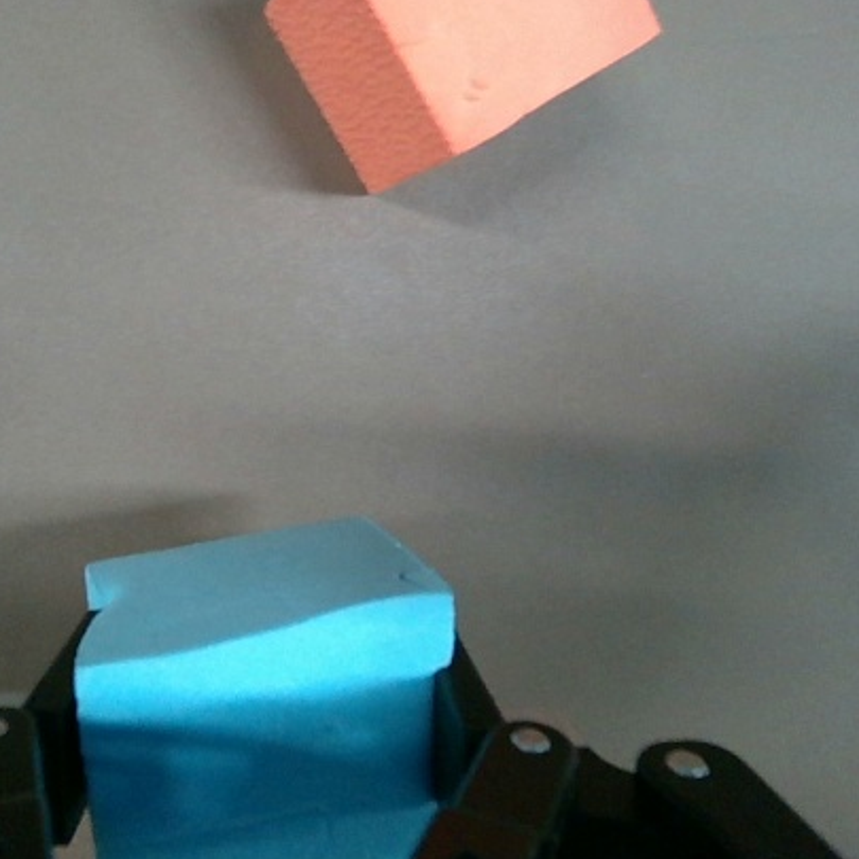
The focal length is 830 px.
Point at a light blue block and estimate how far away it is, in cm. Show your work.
Position in the image: (257, 669)
Edge pixels: (77, 694), (431, 694)
Size in pixels = 431 − 77 = 354 px
Actual size ≈ 5.6 cm
Depth = focal length × actual size ÷ size in pixels = 830 × 5.6 ÷ 354 = 13.1 cm
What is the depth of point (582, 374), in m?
0.257
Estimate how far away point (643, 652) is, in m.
0.270
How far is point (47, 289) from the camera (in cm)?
21.6
